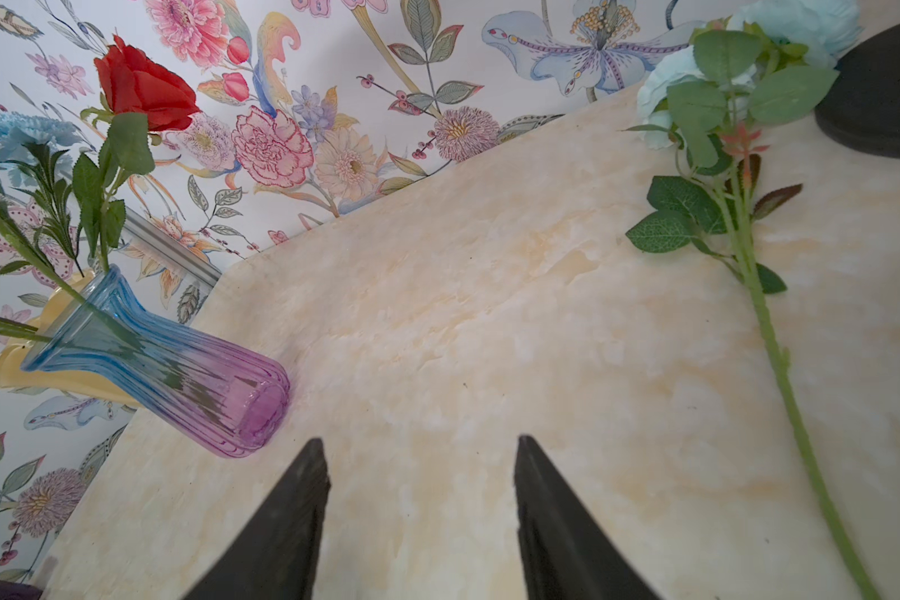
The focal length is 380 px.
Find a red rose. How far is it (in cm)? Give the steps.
Position in the image: (141, 87)
Opposite edges: (129, 112), (160, 65)
Size in pixels = sqrt((160 - 129)^2 + (112 - 65)^2) = 56 px
Physical size: about 4.0 cm
Depth = focal length * physical size / size in pixels = 380 * 4.0 / 56 = 27.1 cm
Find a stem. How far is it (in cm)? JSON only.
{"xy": [358, 10], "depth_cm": 41.9}
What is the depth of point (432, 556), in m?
0.247
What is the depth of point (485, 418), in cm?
28.0
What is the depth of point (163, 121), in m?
0.293
